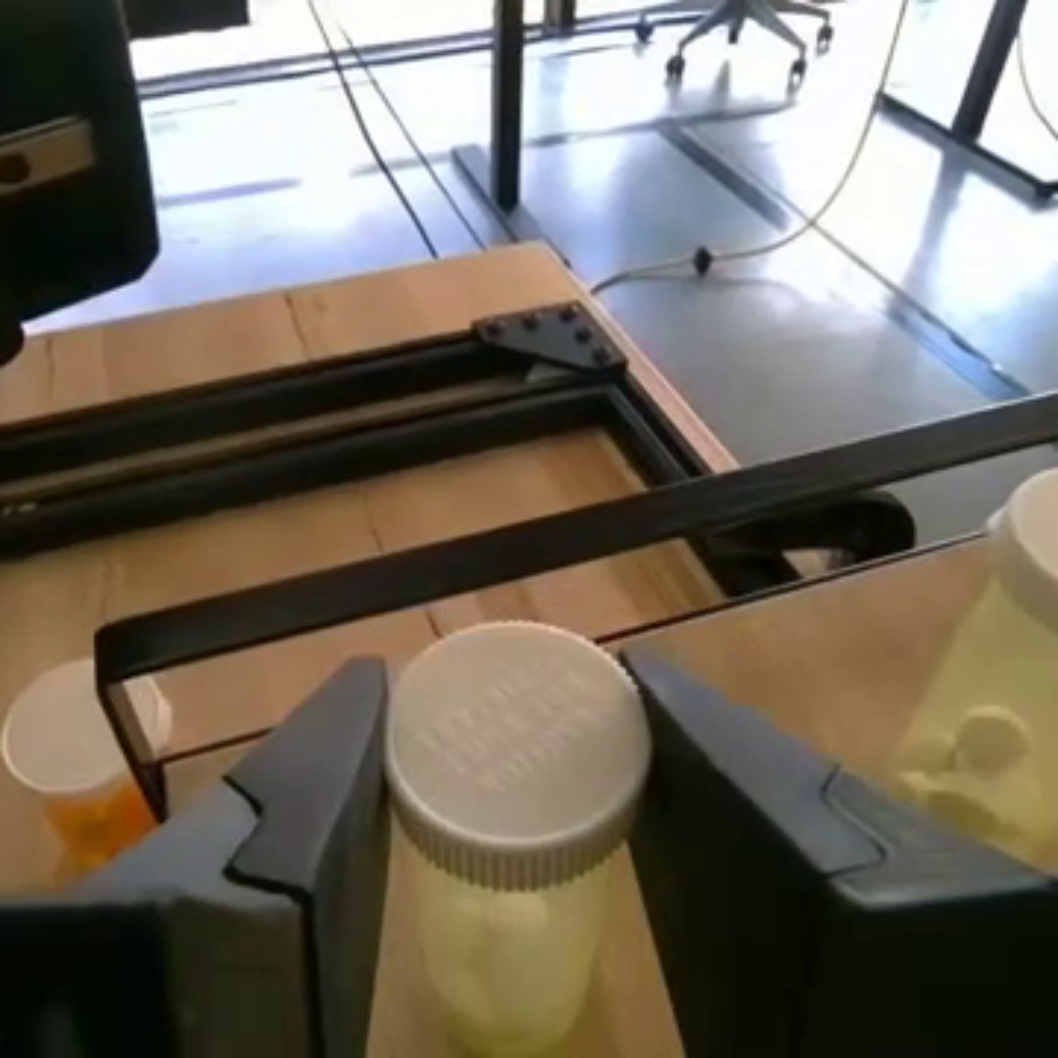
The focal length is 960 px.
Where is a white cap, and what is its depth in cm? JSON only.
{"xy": [512, 718], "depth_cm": 9.1}
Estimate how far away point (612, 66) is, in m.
3.304
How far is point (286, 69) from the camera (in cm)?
337.6
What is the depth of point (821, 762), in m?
0.077
